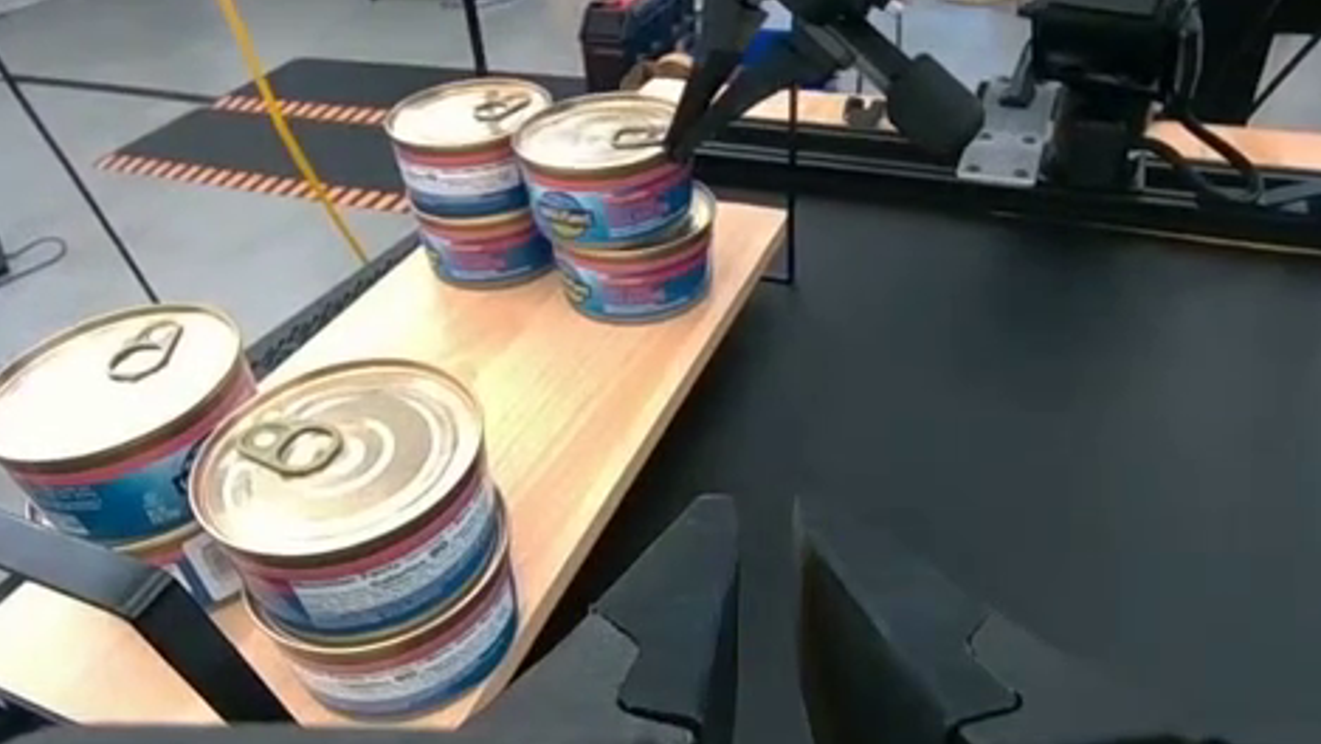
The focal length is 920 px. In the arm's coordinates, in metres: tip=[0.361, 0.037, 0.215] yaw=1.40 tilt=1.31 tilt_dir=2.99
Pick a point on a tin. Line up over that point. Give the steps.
Tin: pixel (97, 412)
Spot straight below the gripper: below the image
Error right in the image ≈ -0.208 m
Error up in the image ≈ 0.164 m
Image right, in the arm's axes = (cos(yaw), sin(yaw)) = (cos(1.40), sin(1.40)) = (0.170, 0.985)
Image up, in the arm's axes = (-sin(yaw), cos(yaw)) = (-0.985, 0.170)
Move = error right × image right + error up × image up = -0.208 × (0.170, 0.985) + 0.164 × (-0.985, 0.170) = (-0.197, -0.177) m
Target = tip + move = (0.361, 0.037) + (-0.197, -0.177) = (0.164, -0.140) m
Distance to move = √((-0.197)² + (-0.177)²) = 0.265 m
Lined up to begin with (within 0.02 m)? 0.265 ≥ 0.02, so no
